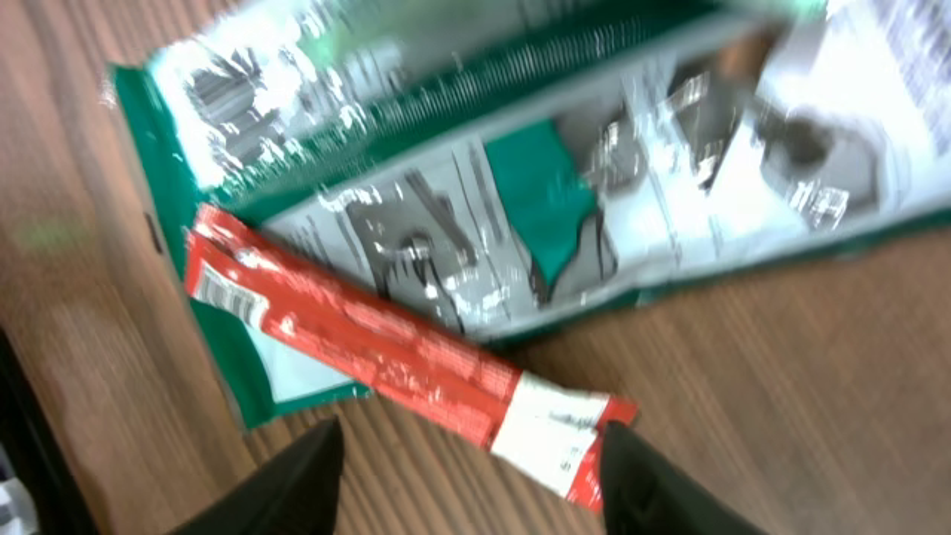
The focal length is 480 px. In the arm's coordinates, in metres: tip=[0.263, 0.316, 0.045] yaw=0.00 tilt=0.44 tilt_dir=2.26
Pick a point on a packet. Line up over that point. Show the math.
Packet: pixel (537, 422)
Spot straight below the gripper: (511, 381)
Offset right in the image: about 0.007 m
Offset up in the image: about -0.012 m
Image right, in the arm's axes = (cos(yaw), sin(yaw)) = (cos(0.00), sin(0.00)) = (1.000, 0.000)
Image up, in the arm's axes = (-sin(yaw), cos(yaw)) = (0.000, 1.000)
Move = offset right * image right + offset up * image up = 0.007 * (1.000, 0.000) + (-0.012) * (0.000, 1.000) = (0.007, -0.012) m
Target = tip + move = (0.263, 0.316) + (0.007, -0.012) = (0.270, 0.304) m
Distance to move = sqrt(0.007^2 + (-0.012)^2) = 0.014 m
Already lined up (within 0.02 m)? 0.014 < 0.02, so yes
